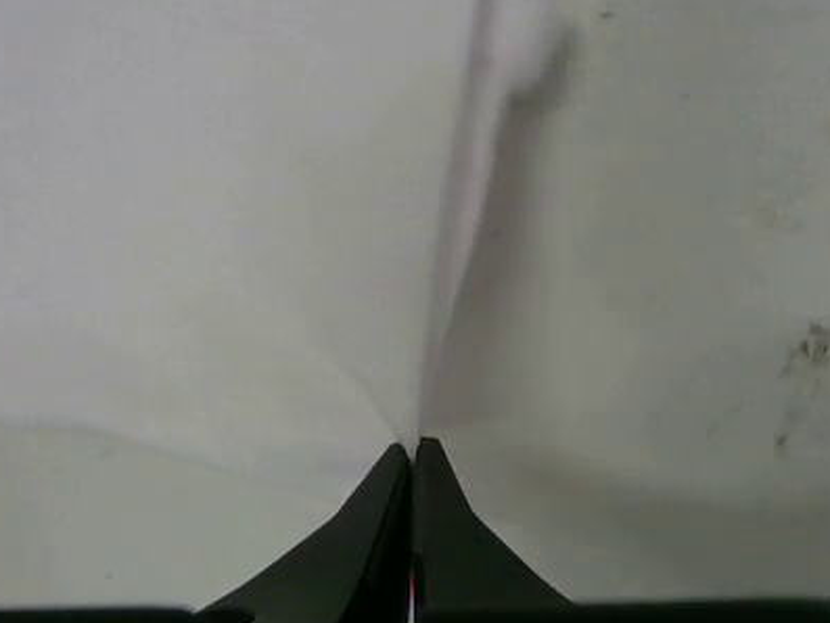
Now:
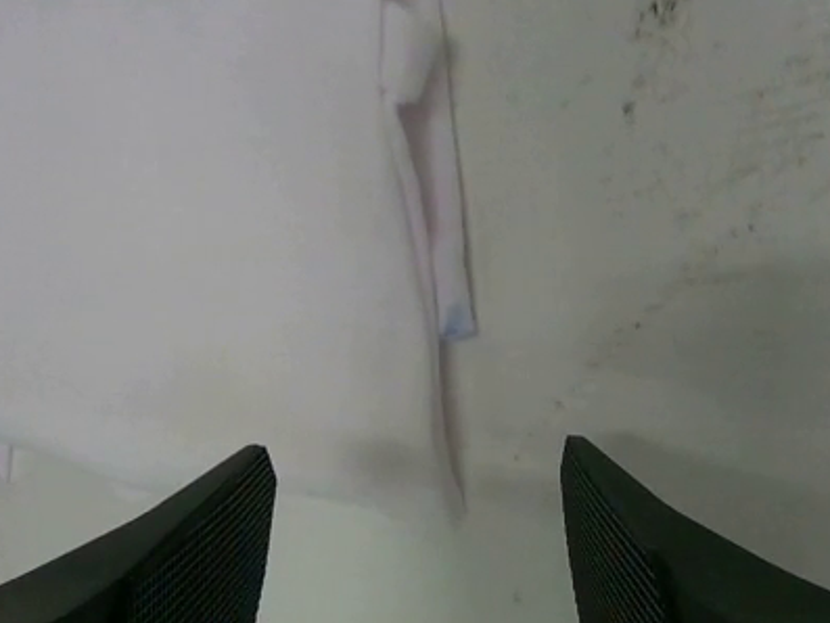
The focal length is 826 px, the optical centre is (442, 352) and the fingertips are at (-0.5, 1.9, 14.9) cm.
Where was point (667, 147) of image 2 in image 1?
[827, 488]
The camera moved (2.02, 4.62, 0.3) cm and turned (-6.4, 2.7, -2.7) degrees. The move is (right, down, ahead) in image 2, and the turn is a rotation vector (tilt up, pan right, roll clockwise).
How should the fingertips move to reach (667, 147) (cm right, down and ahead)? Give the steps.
In image 1: (827, 488)
Lens distortion: small
Without the rotation = (827, 488) rotated by (6.4, -2.7, 2.7) degrees = (772, 409)
Shift in y = 409 − 147 = 262 px
Pixels from centre = 409 − 352 = 57 px
Depth = (focal length × move down − pixels from centre × move ahead) / shift = (826 × 4.62 − 57 × 0.3) / 262 = (3816.12 − 17.1) / 262 = 3799.02 / 262 = 14.5 cm
Right of the camera = (x − centre x) × depth / focal length = (667 − 442) × 14.5 / 826 = 3.9 cm
Down from the camera = (y − centre y) × depth / focal length = (147 − 352) × 14.5 / 826 = -3.6 cm
Offset = (right, down, depth) − fingertips = (3.9, -3.6, 14.5) − (-0.5, 1.9, 14.9) = (4.4, -5.5, -0.4) cm
If I closed now, would that point be between the fingertips? no
